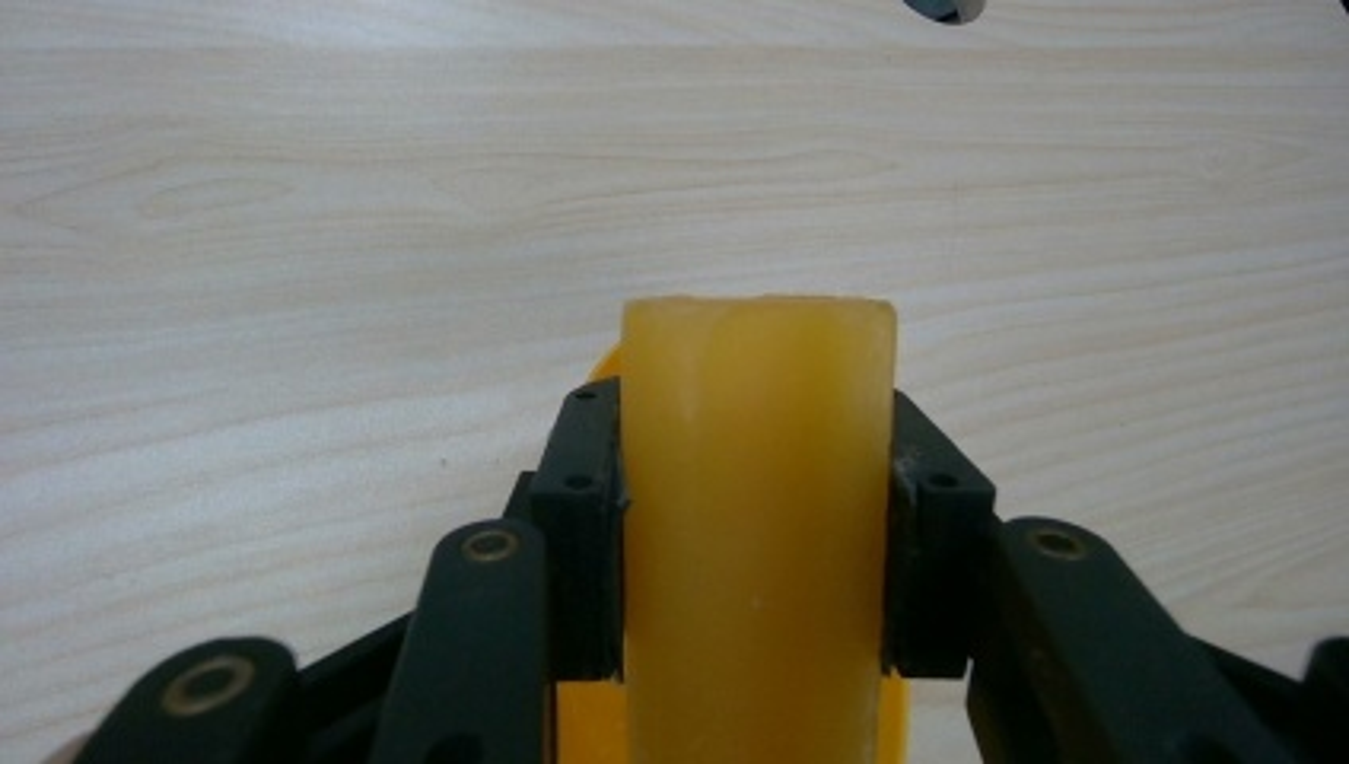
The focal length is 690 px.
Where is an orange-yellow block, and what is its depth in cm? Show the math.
Position in the image: (755, 374)
Opposite edges: (628, 531), (882, 531)
Apparent size = 882 − 628 = 254 px
Physical size ≈ 2.9 cm
Depth = focal length × physical size ÷ apparent size = 690 × 2.9 ÷ 254 = 7.9 cm
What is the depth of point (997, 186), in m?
0.256
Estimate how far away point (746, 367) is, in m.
0.075
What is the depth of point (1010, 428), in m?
0.229
